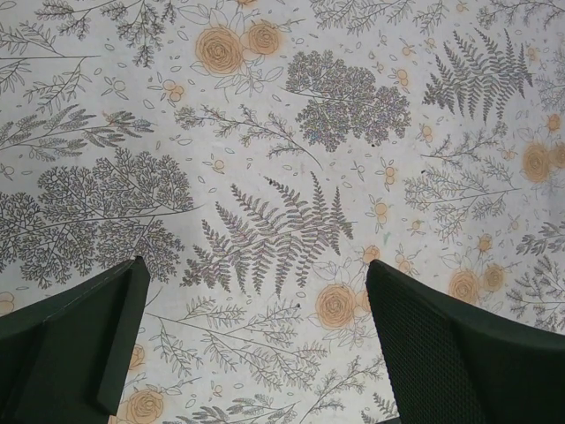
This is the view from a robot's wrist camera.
Distance from the claw tips to the floral cloth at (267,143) is estimated at 19 cm.
